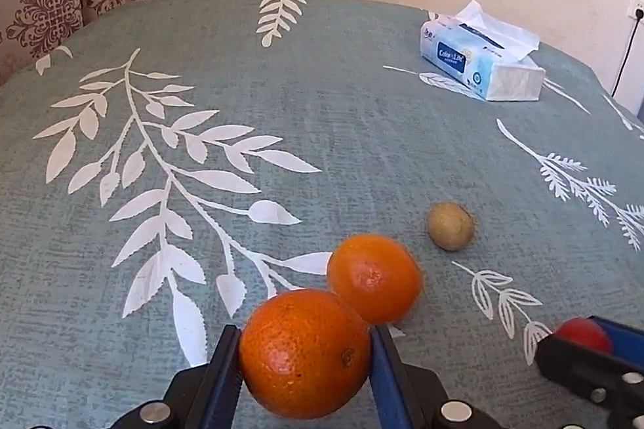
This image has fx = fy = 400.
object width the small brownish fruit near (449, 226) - 1.1 in
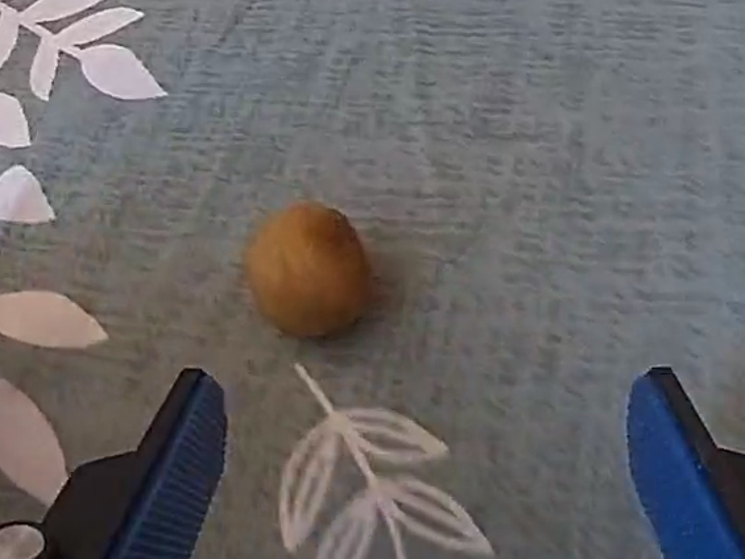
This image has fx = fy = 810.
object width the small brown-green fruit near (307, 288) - 1.0 in
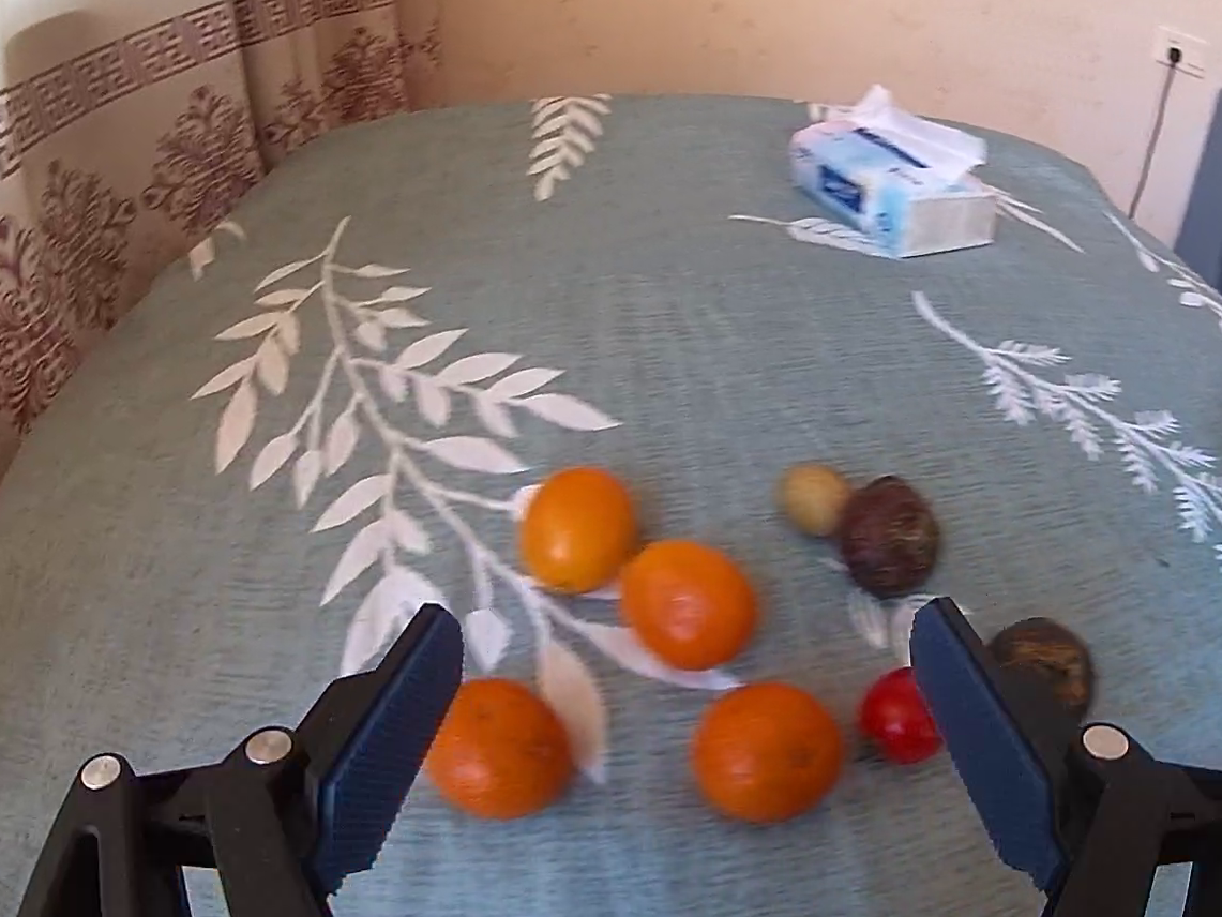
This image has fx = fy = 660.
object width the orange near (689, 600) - 1.6 in
